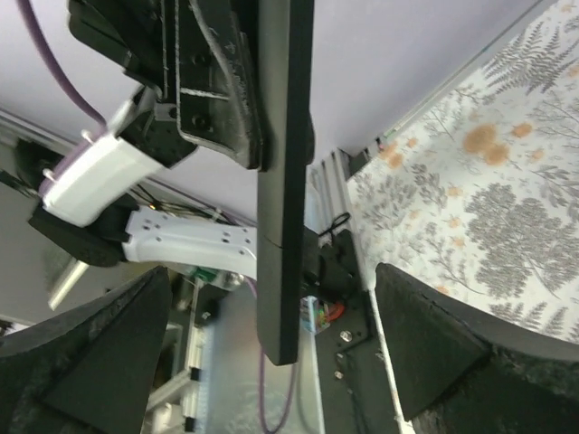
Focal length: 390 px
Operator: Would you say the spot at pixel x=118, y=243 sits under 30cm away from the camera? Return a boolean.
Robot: false
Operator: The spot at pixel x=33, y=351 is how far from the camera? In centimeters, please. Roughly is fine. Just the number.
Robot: 7
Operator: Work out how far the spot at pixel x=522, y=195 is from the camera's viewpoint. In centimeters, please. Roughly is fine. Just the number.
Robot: 45
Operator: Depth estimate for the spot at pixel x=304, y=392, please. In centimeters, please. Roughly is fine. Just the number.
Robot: 58
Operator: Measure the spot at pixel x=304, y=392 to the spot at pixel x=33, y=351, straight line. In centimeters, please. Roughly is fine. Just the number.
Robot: 58
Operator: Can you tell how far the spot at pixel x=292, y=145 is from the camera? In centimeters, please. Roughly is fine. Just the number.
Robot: 14
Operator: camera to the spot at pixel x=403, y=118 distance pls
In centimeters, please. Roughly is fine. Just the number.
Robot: 71
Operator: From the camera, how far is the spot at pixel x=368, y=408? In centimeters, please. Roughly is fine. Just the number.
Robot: 49
